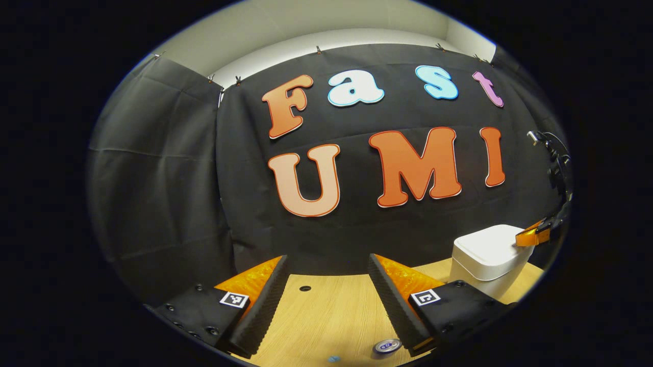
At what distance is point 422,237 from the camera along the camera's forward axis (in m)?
0.552

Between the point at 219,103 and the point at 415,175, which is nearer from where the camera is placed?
the point at 415,175

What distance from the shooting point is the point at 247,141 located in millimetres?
668

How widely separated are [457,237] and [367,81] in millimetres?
832

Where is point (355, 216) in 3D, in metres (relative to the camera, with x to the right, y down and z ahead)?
(0.107, 0.124, 0.592)

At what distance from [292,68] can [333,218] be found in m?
0.886

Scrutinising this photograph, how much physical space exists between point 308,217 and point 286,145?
34.8 cm

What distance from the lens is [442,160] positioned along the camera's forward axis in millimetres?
502

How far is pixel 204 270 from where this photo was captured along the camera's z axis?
0.455 metres

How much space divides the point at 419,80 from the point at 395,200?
2.000ft

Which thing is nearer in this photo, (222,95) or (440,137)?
(440,137)

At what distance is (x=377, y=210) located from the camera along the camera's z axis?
0.575 m

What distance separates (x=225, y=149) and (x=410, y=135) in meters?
0.801

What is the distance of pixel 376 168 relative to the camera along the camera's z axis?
55.5cm

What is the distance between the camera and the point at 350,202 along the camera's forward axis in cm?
58.8

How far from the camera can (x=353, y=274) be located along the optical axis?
2.017 feet

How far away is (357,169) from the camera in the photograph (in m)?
0.567

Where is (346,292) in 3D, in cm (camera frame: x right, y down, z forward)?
(7.3, 43.3, 47.4)

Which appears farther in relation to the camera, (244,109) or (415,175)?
(244,109)

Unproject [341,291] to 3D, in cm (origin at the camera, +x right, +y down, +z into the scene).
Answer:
(5.6, 43.6, 49.0)

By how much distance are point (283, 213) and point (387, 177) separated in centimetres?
43.4
